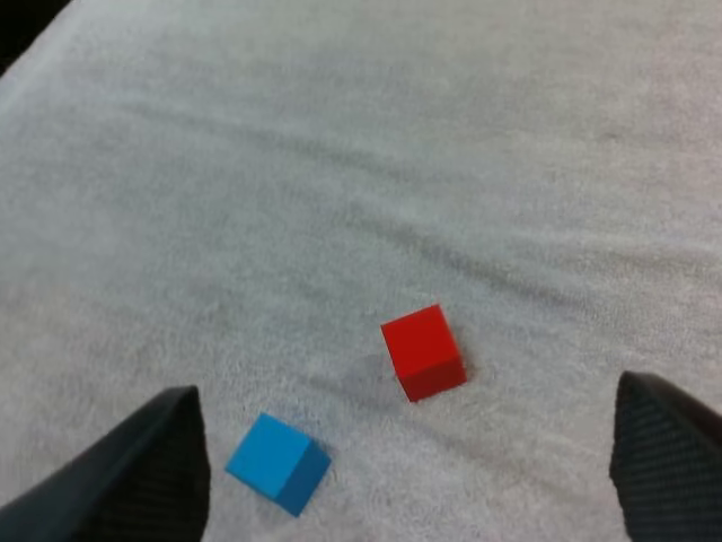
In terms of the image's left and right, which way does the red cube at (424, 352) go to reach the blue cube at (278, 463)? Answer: Left
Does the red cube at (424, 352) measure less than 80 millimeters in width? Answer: Yes
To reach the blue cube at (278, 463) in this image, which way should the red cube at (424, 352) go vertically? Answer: Down
